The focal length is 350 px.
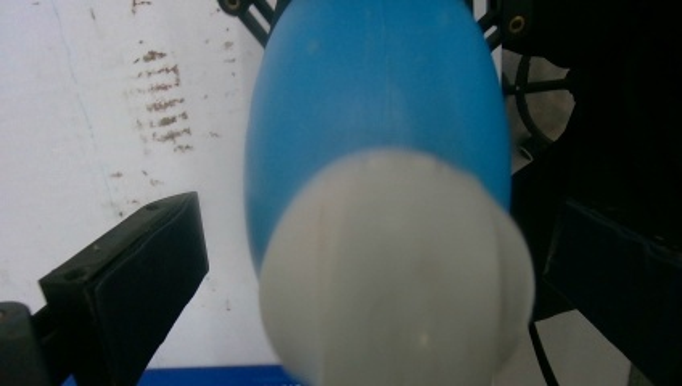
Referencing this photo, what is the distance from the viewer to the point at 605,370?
109.4 cm

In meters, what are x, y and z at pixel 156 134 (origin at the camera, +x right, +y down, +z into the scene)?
(-0.137, -0.044, 0.258)

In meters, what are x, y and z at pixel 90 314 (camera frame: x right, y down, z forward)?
(-0.040, 0.020, 0.056)

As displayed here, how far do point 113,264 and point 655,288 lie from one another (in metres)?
0.10

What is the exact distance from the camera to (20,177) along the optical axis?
0.27 metres

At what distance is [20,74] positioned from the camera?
0.25 m

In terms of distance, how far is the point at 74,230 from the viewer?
28.1cm

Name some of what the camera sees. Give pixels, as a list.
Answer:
- bottle (378, 118)

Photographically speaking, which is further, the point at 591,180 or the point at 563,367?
the point at 563,367

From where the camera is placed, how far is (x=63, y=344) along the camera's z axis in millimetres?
56

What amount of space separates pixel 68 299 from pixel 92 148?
10.22 inches

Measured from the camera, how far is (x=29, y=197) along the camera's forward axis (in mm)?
276

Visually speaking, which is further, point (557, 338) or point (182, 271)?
point (557, 338)

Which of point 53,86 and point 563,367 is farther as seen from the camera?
point 563,367

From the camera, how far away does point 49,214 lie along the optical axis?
27.9cm

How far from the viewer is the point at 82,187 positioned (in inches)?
10.69

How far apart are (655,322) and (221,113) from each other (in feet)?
0.82

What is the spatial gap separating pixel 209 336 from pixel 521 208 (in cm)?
37.0
